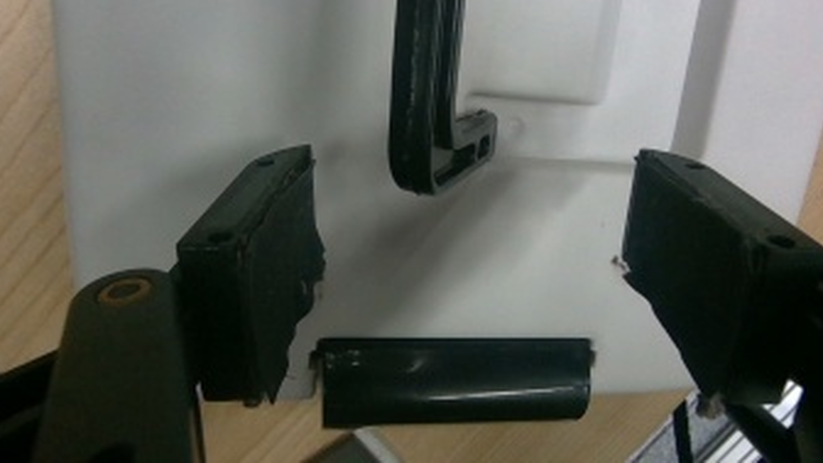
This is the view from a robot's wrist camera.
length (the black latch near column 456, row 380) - 6.7 cm
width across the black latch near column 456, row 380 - 2.1 cm
